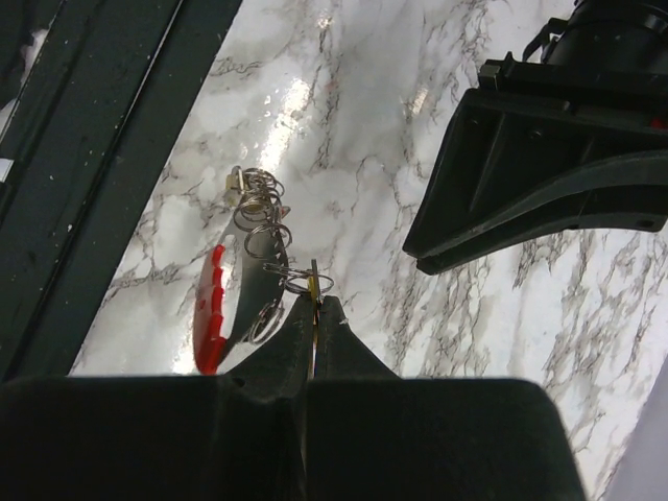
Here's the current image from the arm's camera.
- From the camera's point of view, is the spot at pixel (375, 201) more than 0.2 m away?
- Yes
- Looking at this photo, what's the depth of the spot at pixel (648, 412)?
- 0.586 m
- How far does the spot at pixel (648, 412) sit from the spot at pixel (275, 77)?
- 0.675 m
